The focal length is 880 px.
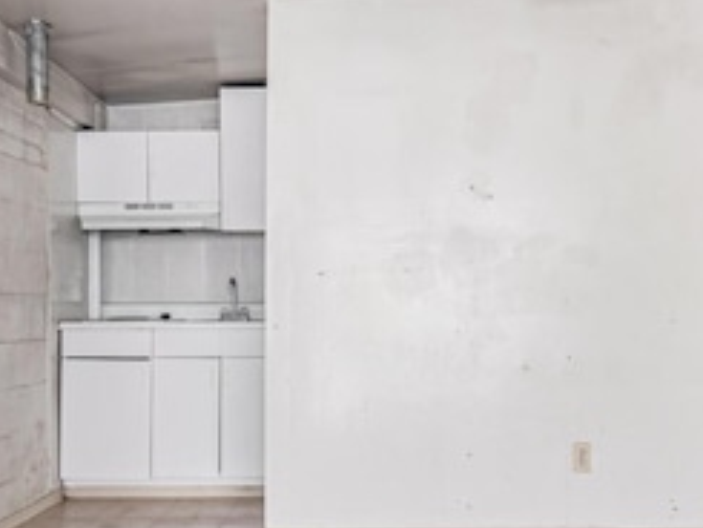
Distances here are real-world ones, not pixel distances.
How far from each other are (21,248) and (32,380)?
0.67 m

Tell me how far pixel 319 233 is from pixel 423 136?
61 centimetres

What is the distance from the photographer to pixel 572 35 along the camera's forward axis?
3.74m

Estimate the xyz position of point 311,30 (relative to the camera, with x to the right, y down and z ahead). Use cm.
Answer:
(-17, -99, 387)

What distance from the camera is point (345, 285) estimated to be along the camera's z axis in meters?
3.79

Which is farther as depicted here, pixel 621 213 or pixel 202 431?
pixel 202 431

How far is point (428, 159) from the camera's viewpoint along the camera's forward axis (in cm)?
378

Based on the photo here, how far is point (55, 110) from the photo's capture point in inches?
191

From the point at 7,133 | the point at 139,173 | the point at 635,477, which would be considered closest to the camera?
the point at 635,477

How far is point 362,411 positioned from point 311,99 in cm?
136

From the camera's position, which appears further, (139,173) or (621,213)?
(139,173)

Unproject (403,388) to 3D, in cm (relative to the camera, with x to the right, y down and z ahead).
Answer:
(22, 54, 371)

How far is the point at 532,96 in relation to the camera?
12.3ft

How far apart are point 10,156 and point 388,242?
1892mm

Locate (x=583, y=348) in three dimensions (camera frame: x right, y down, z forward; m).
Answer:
(0.98, 0.36, 3.64)

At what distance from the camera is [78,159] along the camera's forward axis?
16.9 ft

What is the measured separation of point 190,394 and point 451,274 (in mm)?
1773

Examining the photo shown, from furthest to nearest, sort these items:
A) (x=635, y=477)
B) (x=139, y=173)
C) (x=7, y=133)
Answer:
(x=139, y=173)
(x=7, y=133)
(x=635, y=477)

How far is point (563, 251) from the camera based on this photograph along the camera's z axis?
369 centimetres

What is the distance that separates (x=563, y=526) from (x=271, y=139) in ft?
6.79

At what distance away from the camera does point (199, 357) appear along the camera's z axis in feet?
15.6

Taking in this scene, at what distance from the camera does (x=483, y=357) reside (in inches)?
145

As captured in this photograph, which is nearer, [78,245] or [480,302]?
[480,302]
